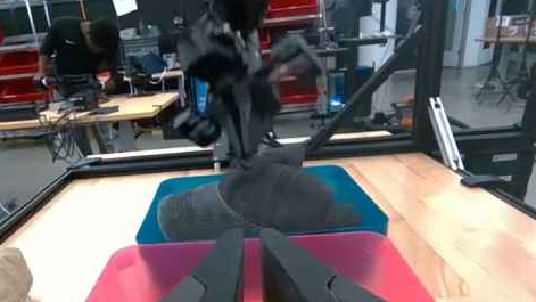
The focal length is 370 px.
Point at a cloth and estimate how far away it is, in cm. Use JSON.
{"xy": [268, 195], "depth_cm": 38.8}
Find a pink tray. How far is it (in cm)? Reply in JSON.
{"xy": [146, 269], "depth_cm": 35.6}
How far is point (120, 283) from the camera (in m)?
0.34
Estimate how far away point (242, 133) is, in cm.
41.2
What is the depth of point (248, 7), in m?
0.41
